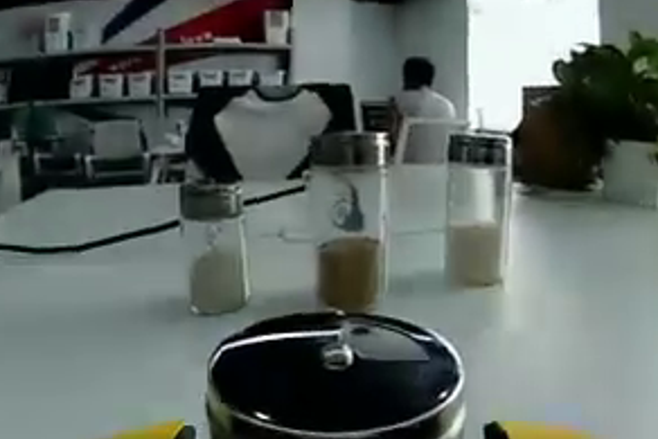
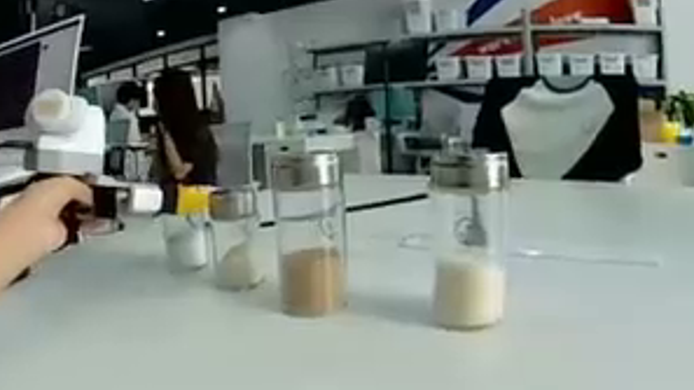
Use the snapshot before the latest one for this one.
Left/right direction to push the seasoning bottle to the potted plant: right.
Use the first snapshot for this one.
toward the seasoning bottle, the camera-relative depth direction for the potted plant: closer
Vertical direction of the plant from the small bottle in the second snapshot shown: up
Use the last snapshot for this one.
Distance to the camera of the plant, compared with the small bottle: farther.
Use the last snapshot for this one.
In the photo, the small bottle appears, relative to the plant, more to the left.
